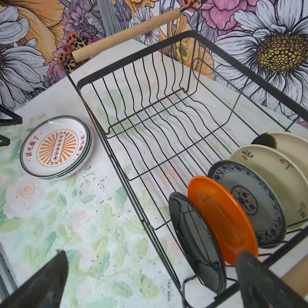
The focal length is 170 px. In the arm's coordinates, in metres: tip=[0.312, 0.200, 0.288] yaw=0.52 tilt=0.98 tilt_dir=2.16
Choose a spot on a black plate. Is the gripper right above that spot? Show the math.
Black plate: at (196, 245)
Where the gripper would land: (166, 264)
Gap right in the image ≈ 0.051 m
Gap up in the image ≈ 0.024 m
Image right, in the arm's axes = (cos(yaw), sin(yaw)) = (cos(0.52), sin(0.52)) = (0.868, 0.497)
Image up, in the arm's axes = (-sin(yaw), cos(yaw)) = (-0.497, 0.868)
Move = gap right · image right + gap up · image up = 0.051 · (0.868, 0.497) + 0.024 · (-0.497, 0.868) = (0.032, 0.046) m
Goal = tip + move = (0.312, 0.200) + (0.032, 0.046) = (0.344, 0.246) m
Distance to move = √(0.032² + 0.046²) = 0.056 m
Lined up (within 0.02 m)? 0.056 ≥ 0.02, so no
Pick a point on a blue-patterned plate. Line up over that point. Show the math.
Blue-patterned plate: at (249, 205)
Where the gripper would land: (166, 264)
Gap right in the image ≈ 0.150 m
Gap up in the image ≈ 0.081 m
Image right, in the arm's axes = (cos(yaw), sin(yaw)) = (cos(0.52), sin(0.52)) = (0.868, 0.497)
Image up, in the arm's axes = (-sin(yaw), cos(yaw)) = (-0.497, 0.868)
Move = gap right · image right + gap up · image up = 0.150 · (0.868, 0.497) + 0.081 · (-0.497, 0.868) = (0.090, 0.145) m
Goal = tip + move = (0.312, 0.200) + (0.090, 0.145) = (0.402, 0.345) m
Distance to move = √(0.090² + 0.145²) = 0.171 m
Lined up to begin with (within 0.02 m)? 0.171 ≥ 0.02, so no
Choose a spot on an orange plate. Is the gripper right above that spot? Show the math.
Orange plate: at (223, 221)
Where the gripper would land: (166, 264)
Gap right in the image ≈ 0.100 m
Gap up in the image ≈ 0.057 m
Image right, in the arm's axes = (cos(yaw), sin(yaw)) = (cos(0.52), sin(0.52)) = (0.868, 0.497)
Image up, in the arm's axes = (-sin(yaw), cos(yaw)) = (-0.497, 0.868)
Move = gap right · image right + gap up · image up = 0.100 · (0.868, 0.497) + 0.057 · (-0.497, 0.868) = (0.058, 0.099) m
Goal = tip + move = (0.312, 0.200) + (0.058, 0.099) = (0.370, 0.299) m
Distance to move = √(0.058² + 0.099²) = 0.115 m
Lined up (within 0.02 m)? 0.115 ≥ 0.02, so no
